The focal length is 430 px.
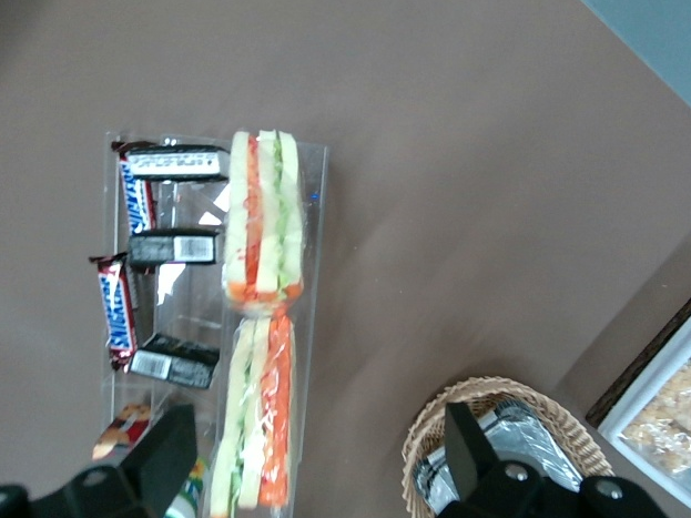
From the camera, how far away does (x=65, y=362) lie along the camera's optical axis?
523mm

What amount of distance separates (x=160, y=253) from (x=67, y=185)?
21.9cm

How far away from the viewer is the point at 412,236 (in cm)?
51.2

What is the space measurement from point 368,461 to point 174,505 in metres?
0.260

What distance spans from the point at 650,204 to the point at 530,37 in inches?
9.83

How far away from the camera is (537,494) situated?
0.290 ft

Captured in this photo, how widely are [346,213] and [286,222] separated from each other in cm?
22.3

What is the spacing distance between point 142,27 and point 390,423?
551 millimetres

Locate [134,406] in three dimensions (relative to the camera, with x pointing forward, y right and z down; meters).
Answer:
(0.504, -0.249, 0.175)

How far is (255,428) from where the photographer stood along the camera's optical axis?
0.311 metres

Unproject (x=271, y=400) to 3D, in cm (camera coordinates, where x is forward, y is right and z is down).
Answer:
(32.4, -5.6, 10.8)

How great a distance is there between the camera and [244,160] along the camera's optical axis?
0.318 metres

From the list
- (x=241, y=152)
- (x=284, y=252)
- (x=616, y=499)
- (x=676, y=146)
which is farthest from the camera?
(x=676, y=146)

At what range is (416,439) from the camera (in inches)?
19.40

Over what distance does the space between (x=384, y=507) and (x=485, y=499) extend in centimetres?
56.1

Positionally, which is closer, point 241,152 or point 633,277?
point 241,152

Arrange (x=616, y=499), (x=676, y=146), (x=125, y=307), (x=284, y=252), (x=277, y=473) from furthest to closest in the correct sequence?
(x=676, y=146), (x=125, y=307), (x=277, y=473), (x=284, y=252), (x=616, y=499)

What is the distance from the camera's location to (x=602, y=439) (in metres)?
0.558

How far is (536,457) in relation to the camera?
1.471 ft

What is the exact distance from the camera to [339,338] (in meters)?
0.529

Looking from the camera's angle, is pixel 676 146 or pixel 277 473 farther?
pixel 676 146

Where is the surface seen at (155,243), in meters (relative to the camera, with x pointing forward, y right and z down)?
(0.366, -0.162, -0.013)
